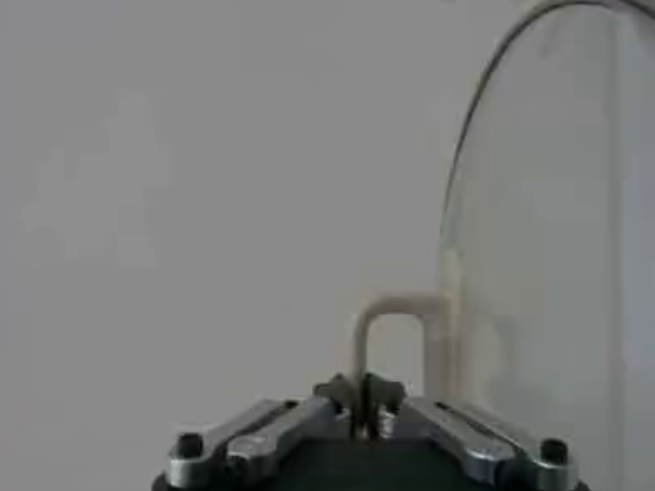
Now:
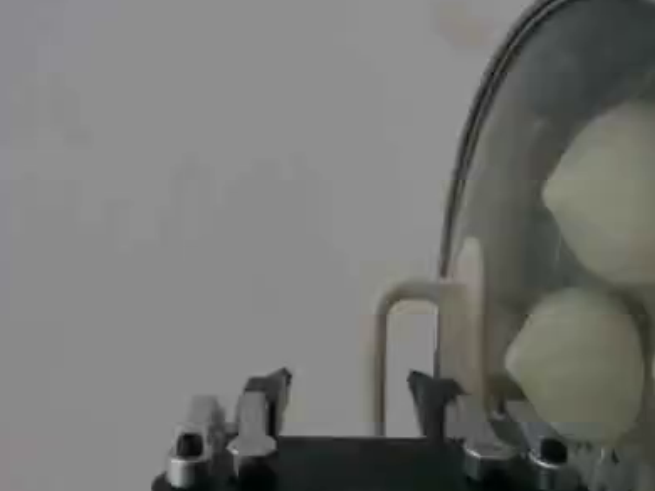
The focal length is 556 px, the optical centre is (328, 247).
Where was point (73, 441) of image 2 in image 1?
[104, 56]
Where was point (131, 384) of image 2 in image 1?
[150, 3]
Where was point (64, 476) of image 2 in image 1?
[101, 86]
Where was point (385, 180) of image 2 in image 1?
out of view
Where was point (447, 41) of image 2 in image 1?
out of view
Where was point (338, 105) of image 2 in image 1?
out of view
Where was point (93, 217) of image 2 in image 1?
out of view
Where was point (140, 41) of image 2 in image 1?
out of view
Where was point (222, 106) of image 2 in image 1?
out of view
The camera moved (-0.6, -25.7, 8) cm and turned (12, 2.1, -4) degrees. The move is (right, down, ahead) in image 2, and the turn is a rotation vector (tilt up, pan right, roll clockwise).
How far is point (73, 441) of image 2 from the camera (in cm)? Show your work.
In image 1: (104, 56)
Lens distortion: small
With the camera's turn undone = (104, 56) rotated by (-12, -2.1, 4) degrees = (101, 162)
Parallax in y = 162 - 441 = -279 px
Pixels from centre = 162 - 247 = -85 px
Depth = (focal length * move down - pixels from centre * move ahead) / parallax = (556 * (-25.7) - (-85) * 8) / (-279) = (-14289.2 - (-680)) / (-279) = -13609.2 / (-279) = 48.8 cm
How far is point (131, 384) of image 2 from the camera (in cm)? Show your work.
In image 1: (150, 3)
Lens distortion: small
With the camera's turn undone = (150, 3) rotated by (-12, -2.1, 4) degrees = (153, 118)
Parallax in y = 118 - 384 = -266 px
Pixels from centre = 118 - 247 = -129 px
Depth = (focal length * move down - pixels from centre * move ahead) / parallax = (556 * (-25.7) - (-129) * 8) / (-266) = (-14289.2 - (-1032)) / (-266) = -13257.2 / (-266) = 49.8 cm
